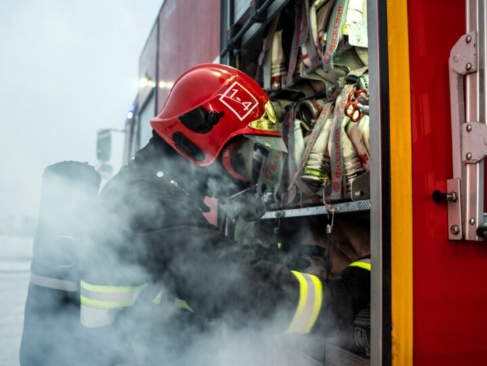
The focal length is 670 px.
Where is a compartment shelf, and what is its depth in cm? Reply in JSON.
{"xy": [320, 210], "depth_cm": 176.7}
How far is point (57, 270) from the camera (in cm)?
158.4
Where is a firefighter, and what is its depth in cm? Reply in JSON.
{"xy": [186, 251], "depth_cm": 146.2}
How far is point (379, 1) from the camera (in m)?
1.351
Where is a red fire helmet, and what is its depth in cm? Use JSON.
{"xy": [215, 112], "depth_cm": 173.3}
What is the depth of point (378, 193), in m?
1.324
